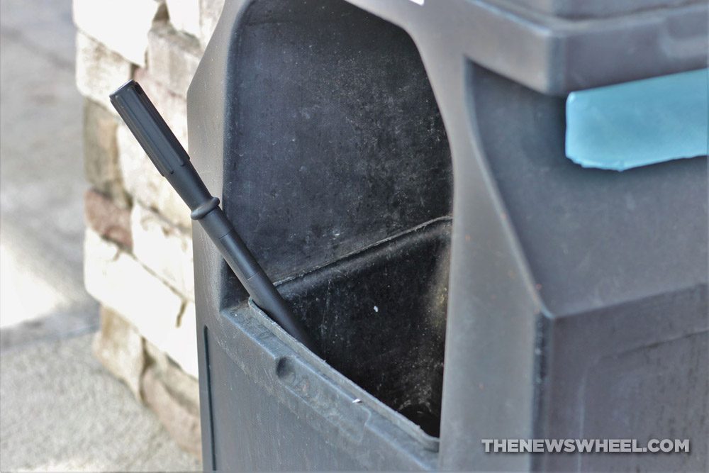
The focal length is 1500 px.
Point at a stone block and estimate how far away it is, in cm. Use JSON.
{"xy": [129, 288], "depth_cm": 214.2}
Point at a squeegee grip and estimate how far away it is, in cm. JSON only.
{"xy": [201, 203], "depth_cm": 136.3}
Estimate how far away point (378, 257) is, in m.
1.548
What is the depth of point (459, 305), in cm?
116.3
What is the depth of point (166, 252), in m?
2.004
